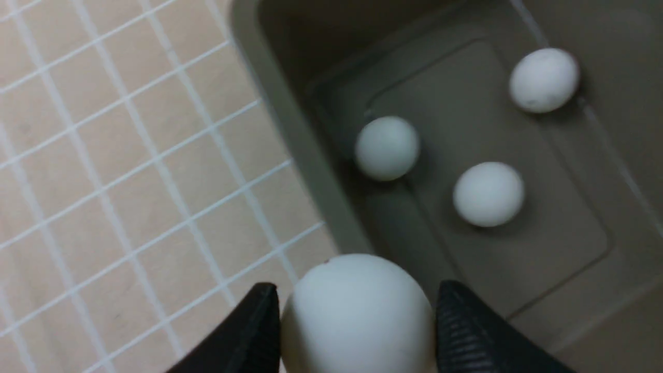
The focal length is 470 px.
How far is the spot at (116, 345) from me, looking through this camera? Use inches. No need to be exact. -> About 11 inches from the camera.
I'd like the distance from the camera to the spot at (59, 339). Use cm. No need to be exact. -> The depth is 29 centimetres.
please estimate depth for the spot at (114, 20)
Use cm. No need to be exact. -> Around 33 centimetres.
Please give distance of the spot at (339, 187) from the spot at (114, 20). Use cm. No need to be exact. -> Close to 22 centimetres.
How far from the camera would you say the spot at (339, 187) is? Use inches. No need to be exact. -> It's 9 inches away.
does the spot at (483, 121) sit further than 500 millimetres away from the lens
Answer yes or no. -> No.
